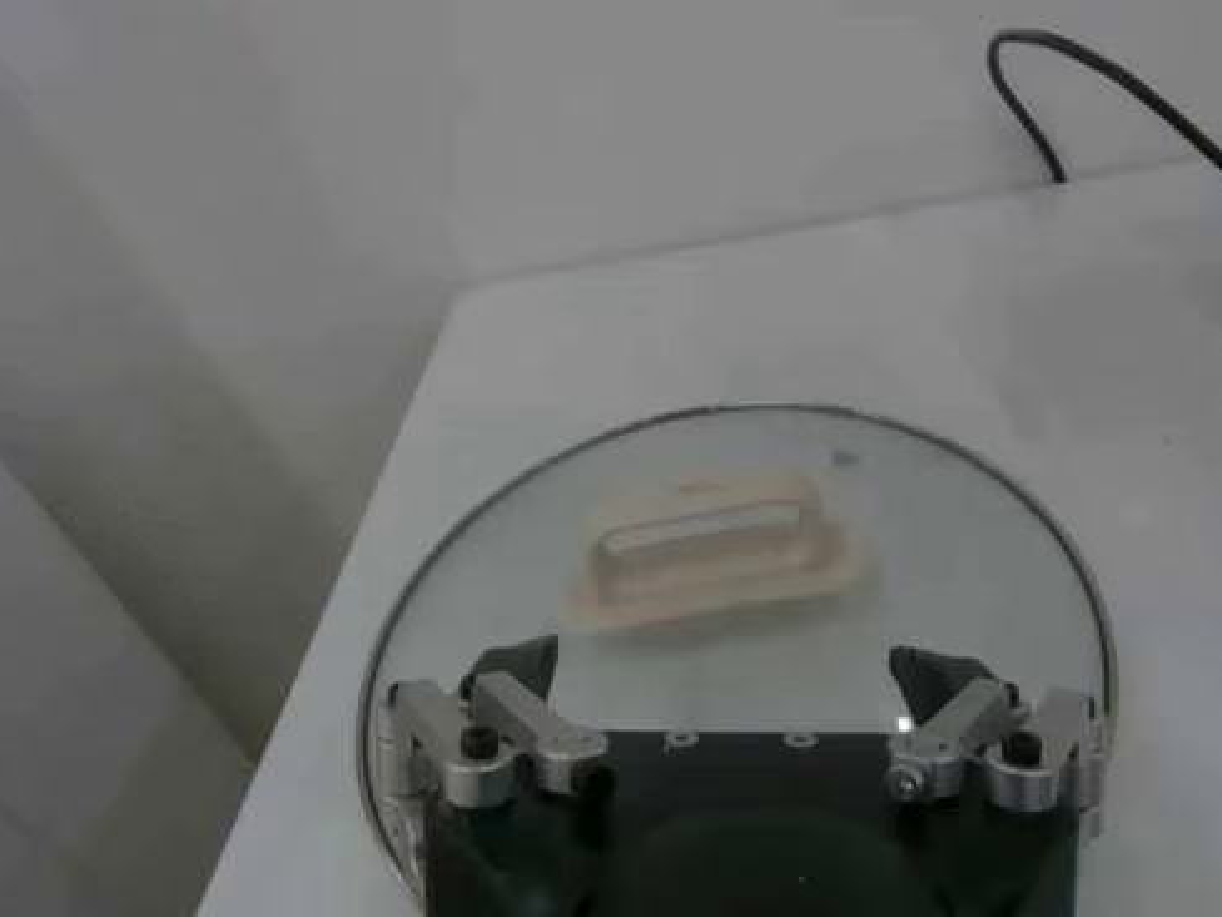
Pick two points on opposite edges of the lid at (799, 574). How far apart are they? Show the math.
True span ≈ 27.9 cm
Edge pixels: (381, 637), (1062, 535)
Span in pixels = sqrt((1062 - 381)^2 + (637 - 535)^2) = 689 px
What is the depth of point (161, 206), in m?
0.573
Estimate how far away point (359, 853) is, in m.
0.269
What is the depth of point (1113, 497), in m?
0.343
